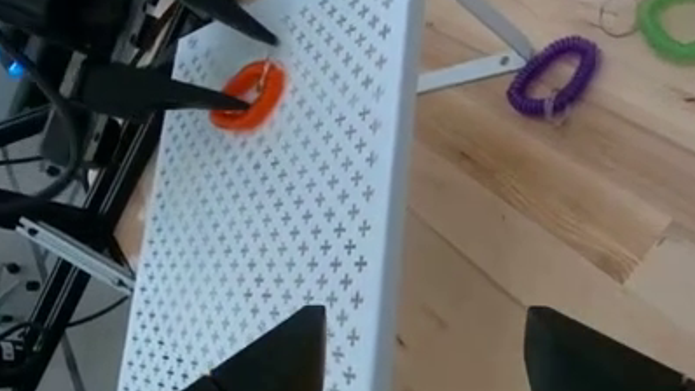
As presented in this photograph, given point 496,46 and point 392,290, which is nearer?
point 392,290

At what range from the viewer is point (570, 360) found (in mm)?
82

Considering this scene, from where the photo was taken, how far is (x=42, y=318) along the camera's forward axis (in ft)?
2.633

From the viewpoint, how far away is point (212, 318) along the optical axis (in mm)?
322

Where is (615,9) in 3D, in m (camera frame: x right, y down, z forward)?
(0.164, -0.113, 0.345)

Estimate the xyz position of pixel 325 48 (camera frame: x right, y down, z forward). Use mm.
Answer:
(-11, -79, 310)

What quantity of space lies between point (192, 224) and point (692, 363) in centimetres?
29.2

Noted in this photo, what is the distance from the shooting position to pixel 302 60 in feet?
1.061

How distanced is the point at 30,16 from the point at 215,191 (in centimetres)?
13.0

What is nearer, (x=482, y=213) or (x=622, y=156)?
(x=622, y=156)

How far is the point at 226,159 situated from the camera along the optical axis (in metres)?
0.354

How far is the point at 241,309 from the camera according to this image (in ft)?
0.995

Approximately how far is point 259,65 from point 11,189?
48.5 centimetres

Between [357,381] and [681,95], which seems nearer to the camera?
[357,381]

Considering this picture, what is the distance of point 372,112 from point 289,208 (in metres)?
0.067

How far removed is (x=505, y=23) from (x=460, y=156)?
9.2cm

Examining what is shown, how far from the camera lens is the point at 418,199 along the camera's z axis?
0.413 meters

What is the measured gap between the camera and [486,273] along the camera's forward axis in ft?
1.182

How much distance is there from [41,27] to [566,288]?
12.49 inches

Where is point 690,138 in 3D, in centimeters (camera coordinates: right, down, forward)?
(18.4, -3.0, 29.6)

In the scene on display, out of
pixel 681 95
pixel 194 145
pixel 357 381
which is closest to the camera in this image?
pixel 357 381

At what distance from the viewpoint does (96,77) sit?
31.6cm

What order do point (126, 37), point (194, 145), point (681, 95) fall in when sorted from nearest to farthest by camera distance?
point (681, 95) < point (126, 37) < point (194, 145)
